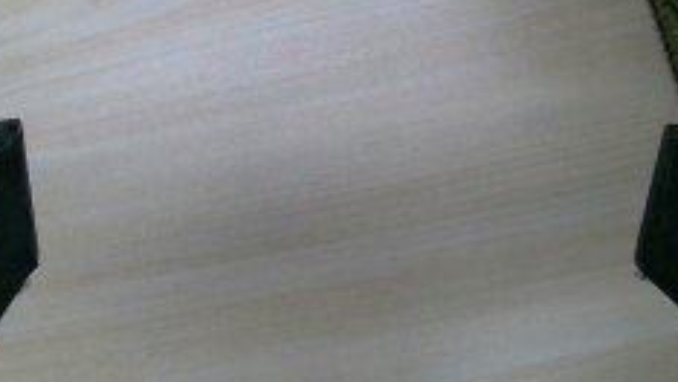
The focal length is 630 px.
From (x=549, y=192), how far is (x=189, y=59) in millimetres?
103

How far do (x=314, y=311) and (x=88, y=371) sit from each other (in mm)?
58

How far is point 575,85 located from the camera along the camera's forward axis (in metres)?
0.175

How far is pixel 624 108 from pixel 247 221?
0.106 metres

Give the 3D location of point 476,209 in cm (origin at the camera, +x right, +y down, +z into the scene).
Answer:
(3.5, 0.5, 16.7)

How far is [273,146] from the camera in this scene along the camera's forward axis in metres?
0.166

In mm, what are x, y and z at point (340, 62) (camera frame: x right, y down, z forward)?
(0, -36, 171)

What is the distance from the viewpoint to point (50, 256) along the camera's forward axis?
158 mm

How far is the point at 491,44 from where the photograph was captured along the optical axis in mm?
176

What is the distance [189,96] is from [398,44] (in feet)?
0.195

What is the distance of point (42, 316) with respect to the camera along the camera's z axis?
0.510 ft

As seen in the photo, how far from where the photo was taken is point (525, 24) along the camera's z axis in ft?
0.582

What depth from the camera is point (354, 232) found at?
164 millimetres

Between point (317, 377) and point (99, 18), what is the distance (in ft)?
0.371

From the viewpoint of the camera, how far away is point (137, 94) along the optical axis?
166 millimetres

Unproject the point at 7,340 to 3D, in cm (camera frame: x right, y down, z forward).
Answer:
(-8.3, 3.7, 15.4)

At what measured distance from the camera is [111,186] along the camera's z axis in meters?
0.161

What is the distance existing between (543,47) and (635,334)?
0.078 metres
